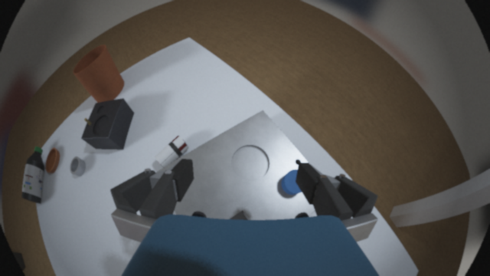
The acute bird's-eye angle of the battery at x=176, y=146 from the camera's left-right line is 49°.
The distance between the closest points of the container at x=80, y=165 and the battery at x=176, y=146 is 187 mm.
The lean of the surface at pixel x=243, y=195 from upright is 90°.
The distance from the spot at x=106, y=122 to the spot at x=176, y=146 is 151 mm.
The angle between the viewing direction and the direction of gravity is 28°.
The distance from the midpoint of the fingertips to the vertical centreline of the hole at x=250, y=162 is 37 mm.
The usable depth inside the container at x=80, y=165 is 15 mm.
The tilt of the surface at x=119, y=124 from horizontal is 90°.
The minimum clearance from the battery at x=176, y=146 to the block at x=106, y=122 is 84 mm.
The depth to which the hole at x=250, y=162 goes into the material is 4 mm.
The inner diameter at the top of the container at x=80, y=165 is 29 mm.
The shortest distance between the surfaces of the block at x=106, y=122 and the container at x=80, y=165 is 40 mm.
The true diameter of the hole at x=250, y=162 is 50 mm.
